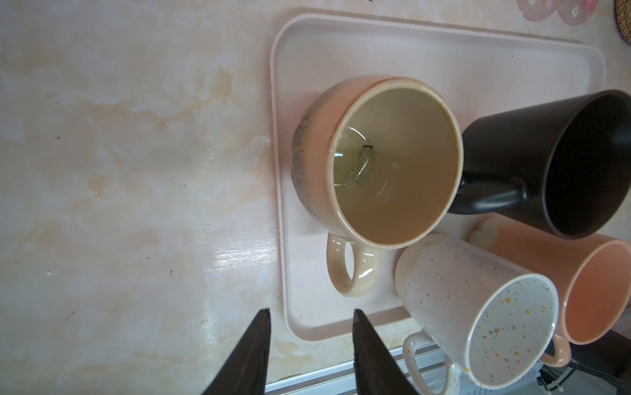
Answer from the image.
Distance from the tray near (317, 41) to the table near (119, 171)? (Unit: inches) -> Approx. 7.0 in.
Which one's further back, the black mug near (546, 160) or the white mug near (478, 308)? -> The white mug.
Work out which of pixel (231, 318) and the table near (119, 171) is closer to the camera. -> The table near (119, 171).
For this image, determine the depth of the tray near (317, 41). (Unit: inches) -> Approx. 7.0 in.
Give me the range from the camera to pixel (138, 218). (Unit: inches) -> Approx. 6.8 in.
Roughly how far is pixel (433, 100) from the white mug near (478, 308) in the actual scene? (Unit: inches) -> Approx. 5.3 in.
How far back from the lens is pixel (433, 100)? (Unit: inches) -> Approx. 4.6 in.
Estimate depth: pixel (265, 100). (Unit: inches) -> Approx. 7.1 in.
